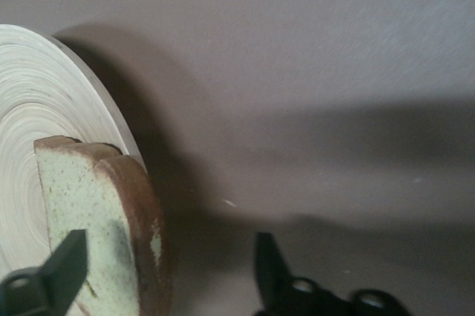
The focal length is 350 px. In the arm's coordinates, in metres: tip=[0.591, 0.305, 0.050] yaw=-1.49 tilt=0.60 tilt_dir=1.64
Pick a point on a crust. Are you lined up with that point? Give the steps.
Crust: at (143, 243)
Going straight down, the gripper lands at: (227, 211)
Gap right in the image: about -0.012 m
Gap up in the image: about 0.002 m
Image right, in the arm's axes = (cos(yaw), sin(yaw)) = (cos(-1.49), sin(-1.49)) = (0.081, -0.997)
Image up, in the arm's axes = (-sin(yaw), cos(yaw)) = (0.997, 0.081)
Move = gap right * image right + gap up * image up = -0.012 * (0.081, -0.997) + 0.002 * (0.997, 0.081) = (0.001, 0.012) m
New position = tip + move = (0.591, 0.305) + (0.001, 0.012) = (0.592, 0.317) m
Length of the move = sqrt(0.001^2 + 0.012^2) = 0.012 m
Lined up (within 0.02 m)? 0.012 < 0.02, so yes
